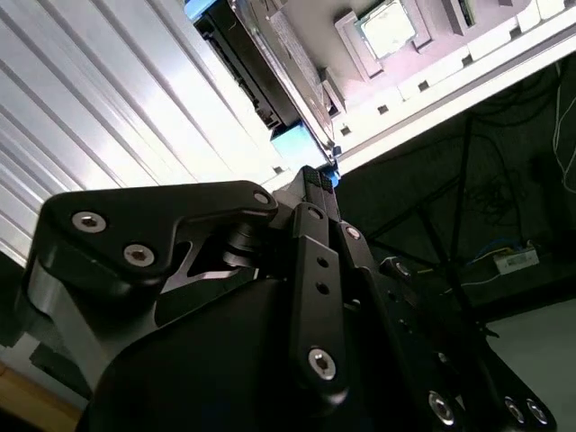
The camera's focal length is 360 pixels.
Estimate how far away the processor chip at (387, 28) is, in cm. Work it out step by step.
True size: about 3.5 cm
Edge pixels: (365, 41), (407, 17)
Apparent size = sqrt((407 - 365)^2 + (41 - 17)^2) = 48 px
Depth = focal length * true size / apparent size = 360 * 3.5 / 48 = 26.2 cm
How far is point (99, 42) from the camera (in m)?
0.315
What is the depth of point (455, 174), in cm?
124.0
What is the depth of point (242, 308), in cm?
7.8
